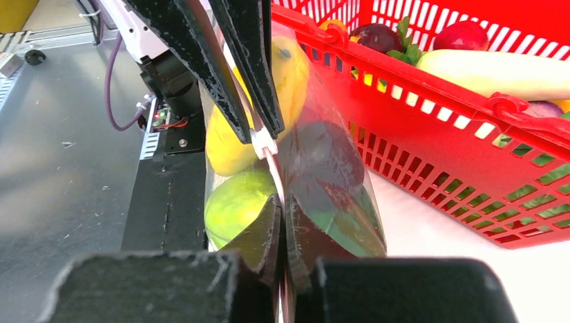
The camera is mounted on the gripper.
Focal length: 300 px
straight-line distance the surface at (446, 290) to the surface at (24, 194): 66.8 centimetres
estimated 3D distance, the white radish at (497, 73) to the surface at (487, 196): 16.0 centimetres
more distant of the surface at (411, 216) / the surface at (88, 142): the surface at (88, 142)
